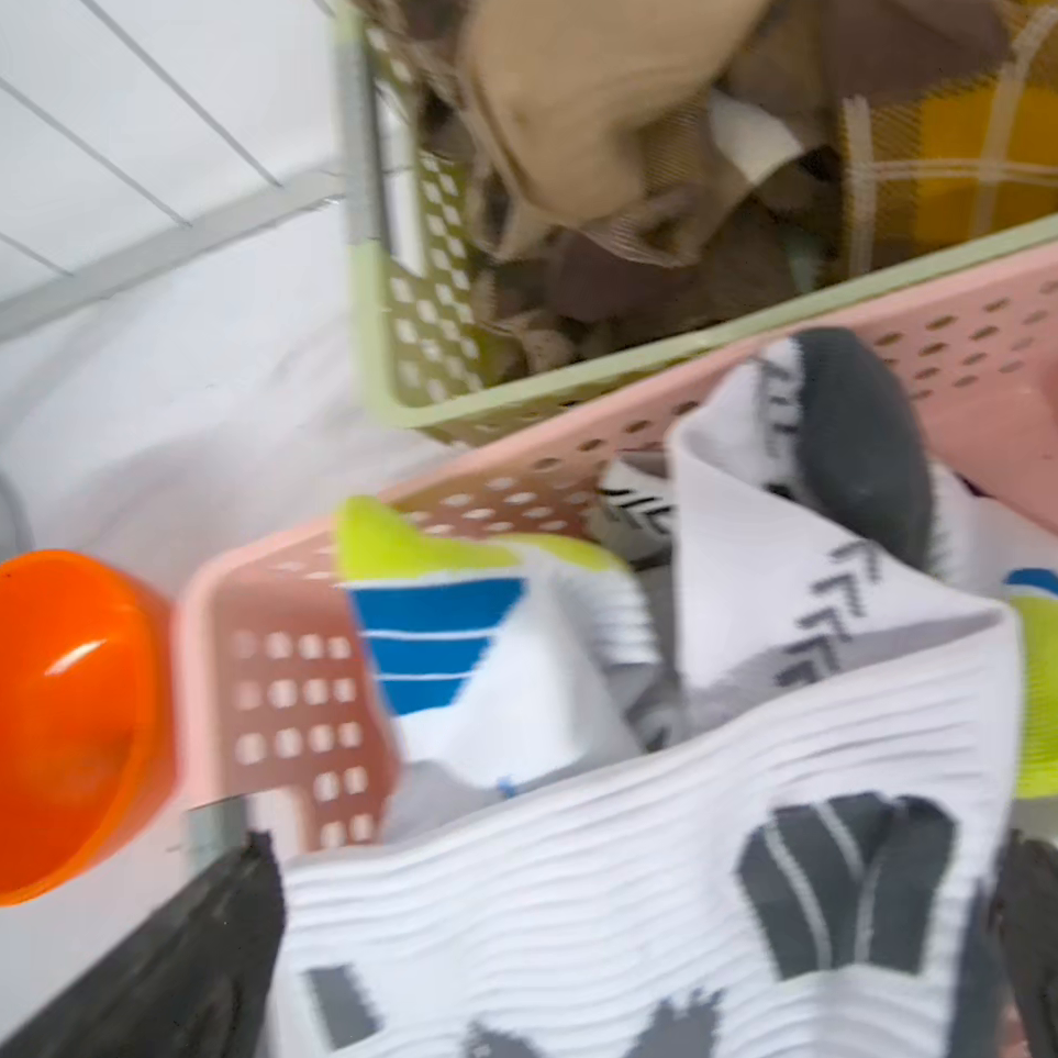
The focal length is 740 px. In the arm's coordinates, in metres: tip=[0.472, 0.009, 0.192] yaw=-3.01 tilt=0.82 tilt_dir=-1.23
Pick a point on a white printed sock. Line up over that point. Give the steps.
White printed sock: pixel (633, 938)
Going straight down, the gripper lands at: (714, 823)
Error right in the picture ≈ -0.021 m
Error up in the picture ≈ -0.026 m
Picture right, in the arm's axes = (cos(yaw), sin(yaw)) = (cos(-3.01), sin(-3.01)) = (-0.991, -0.131)
Picture up, in the arm's axes = (-sin(yaw), cos(yaw)) = (0.131, -0.991)
Move = error right * picture right + error up * picture up = -0.021 * (-0.991, -0.131) + (-0.026) * (0.131, -0.991) = (0.017, 0.029) m
New position = tip + move = (0.472, 0.009) + (0.017, 0.029) = (0.489, 0.038) m
Length of the move = sqrt(0.017^2 + 0.029^2) = 0.034 m
Lined up before moving (within 0.02 m)? 0.034 >= 0.02, so no
